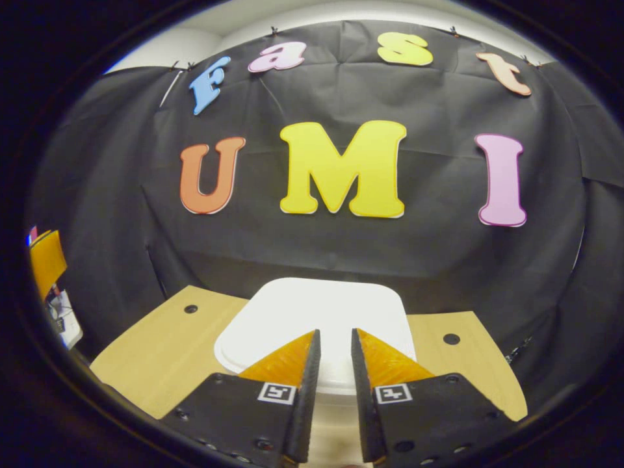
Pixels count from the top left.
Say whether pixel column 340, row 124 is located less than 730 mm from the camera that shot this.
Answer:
Yes
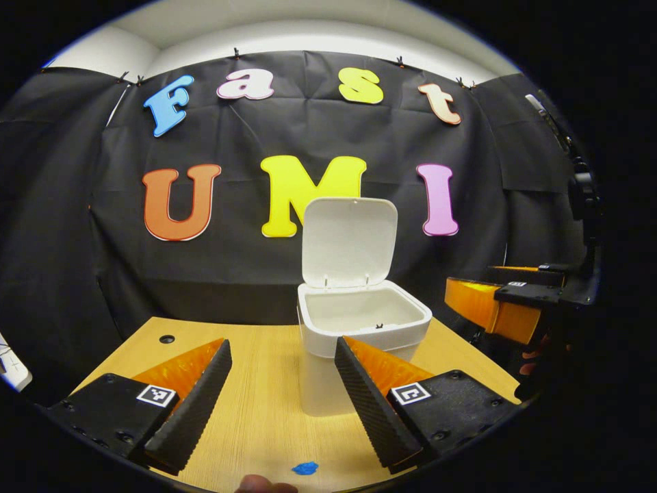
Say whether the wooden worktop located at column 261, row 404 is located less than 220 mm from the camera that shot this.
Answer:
No
